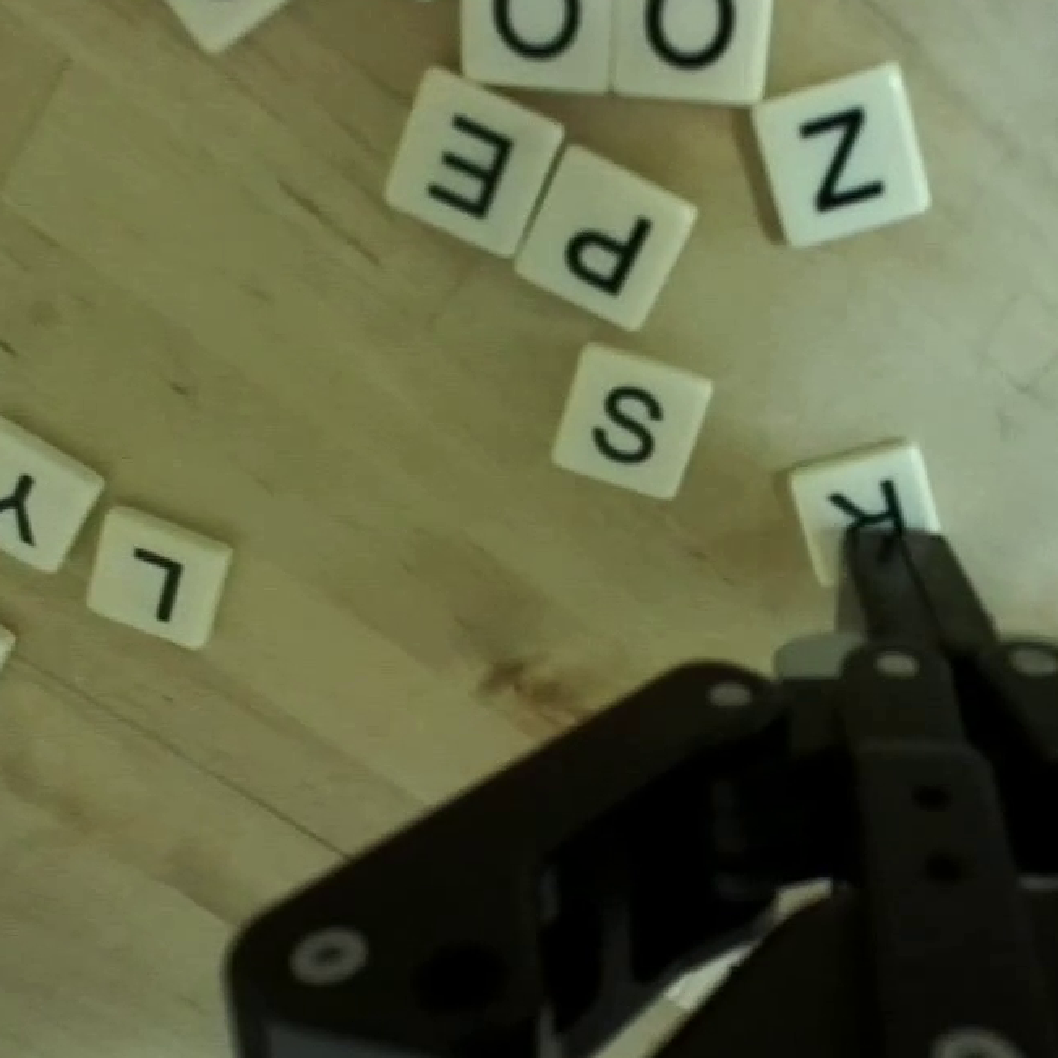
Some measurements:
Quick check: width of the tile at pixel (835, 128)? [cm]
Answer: 1.9cm
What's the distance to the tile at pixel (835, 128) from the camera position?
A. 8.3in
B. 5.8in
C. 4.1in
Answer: B.
